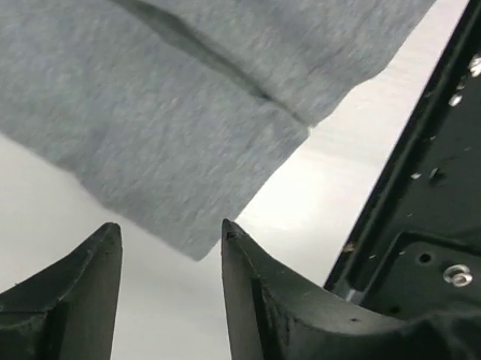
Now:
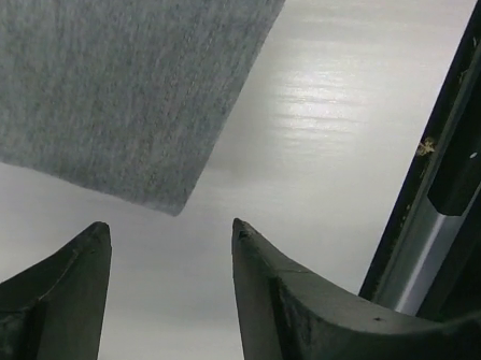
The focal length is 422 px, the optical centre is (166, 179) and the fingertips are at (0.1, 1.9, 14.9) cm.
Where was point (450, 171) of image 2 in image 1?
[359, 264]
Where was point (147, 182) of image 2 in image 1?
[183, 236]
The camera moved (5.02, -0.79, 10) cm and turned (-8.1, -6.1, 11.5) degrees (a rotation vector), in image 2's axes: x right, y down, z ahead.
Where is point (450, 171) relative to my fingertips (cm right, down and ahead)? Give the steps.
Match in image 1: (359, 264)
Lens distortion: small
Corrected for the turn = (359, 264) rotated by (8.1, 6.1, -11.5) degrees = (421, 160)
Parallax in x = 421 − 450 = -29 px
Pixels from centre = 421 − 166 = 255 px
Depth = (focal length × move right − pixels from centre × move ahead) ÷ parallax = (422 × 5.02 − 255 × 10) ÷ (-29) = (2118.44 − 2550) ÷ (-29) = -431.56 ÷ (-29) = 14.9 cm
Right of the camera = (x − centre x) × depth ÷ focal length = (450 − 166) × 14.9 ÷ 422 = 10.0 cm
Down from the camera = (y − centre y) × depth ÷ focal length = (171 − 179) × 14.9 ÷ 422 = -0.3 cm
From the fingertips = (right, down, depth) − fingertips = (10.0, -0.3, 14.9) − (0.1, 1.9, 14.9) = (9.9, -2.2, 0.0) cm
Between the fingers? no
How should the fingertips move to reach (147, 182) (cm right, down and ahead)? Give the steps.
Match in image 1: (183, 236)
Lens distortion: small
Corrected for the turn = (183, 236) rotated by (8.1, 6.1, -11.5) degrees = (233, 168)
Parallax in x = 233 − 147 = 86 px
Pixels from centre = 233 − 166 = 67 px
Depth = (focal length × move right − pixels from centre × move ahead) ÷ parallax = (422 × 5.02 − 67 × 10) ÷ 86 = (2118.44 − 670) ÷ 86 = 1448.44 ÷ 86 = 16.8 cm
Right of the camera = (x − centre x) × depth ÷ focal length = (147 − 166) × 16.8 ÷ 422 = -0.8 cm
Down from the camera = (y − centre y) × depth ÷ focal length = (182 − 179) × 16.8 ÷ 422 = 0.1 cm
From the fingertips = (right, down, depth) − fingertips = (-0.8, 0.1, 16.8) − (0.1, 1.9, 14.9) = (-0.9, -1.8, 1.9) cm
Between the fingers? no
